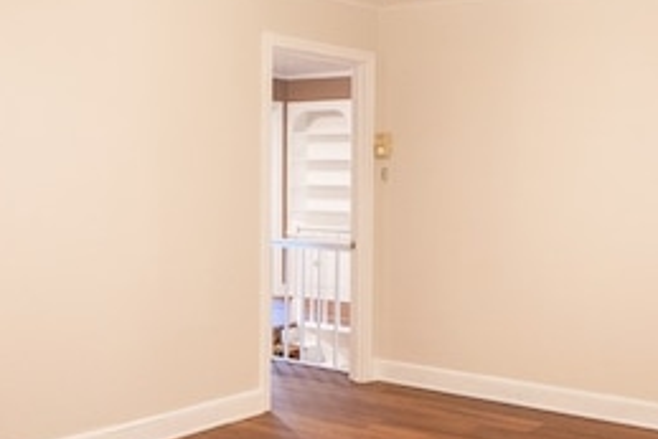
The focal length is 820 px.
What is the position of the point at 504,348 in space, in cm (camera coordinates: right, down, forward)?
(115, 84, 523)

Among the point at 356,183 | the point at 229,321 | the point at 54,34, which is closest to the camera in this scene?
the point at 54,34

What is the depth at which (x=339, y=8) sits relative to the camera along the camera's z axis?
215 inches

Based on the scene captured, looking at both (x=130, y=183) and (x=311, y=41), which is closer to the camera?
(x=130, y=183)

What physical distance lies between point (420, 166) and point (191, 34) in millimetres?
1782

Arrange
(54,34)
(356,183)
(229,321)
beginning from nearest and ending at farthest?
(54,34) < (229,321) < (356,183)

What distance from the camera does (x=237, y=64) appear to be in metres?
4.88

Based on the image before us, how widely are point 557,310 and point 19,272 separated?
9.74ft

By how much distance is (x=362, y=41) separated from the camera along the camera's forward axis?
567cm

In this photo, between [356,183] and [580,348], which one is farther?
[356,183]

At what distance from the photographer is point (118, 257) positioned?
14.5ft

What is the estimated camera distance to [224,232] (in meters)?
4.88

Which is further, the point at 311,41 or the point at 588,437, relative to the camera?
the point at 311,41

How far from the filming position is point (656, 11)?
4.43m

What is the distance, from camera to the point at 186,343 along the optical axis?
4.75 meters

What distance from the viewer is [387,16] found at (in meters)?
5.73

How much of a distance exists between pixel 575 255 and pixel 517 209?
1.63 feet

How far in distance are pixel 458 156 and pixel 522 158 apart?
1.59ft

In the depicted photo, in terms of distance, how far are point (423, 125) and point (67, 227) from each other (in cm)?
242

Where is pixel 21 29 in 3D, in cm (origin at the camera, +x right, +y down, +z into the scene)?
(-136, -87, 402)

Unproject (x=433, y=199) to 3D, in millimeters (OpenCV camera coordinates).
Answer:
(726, -139, 5566)

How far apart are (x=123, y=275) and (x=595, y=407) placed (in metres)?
2.79

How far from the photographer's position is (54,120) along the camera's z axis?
4149 millimetres
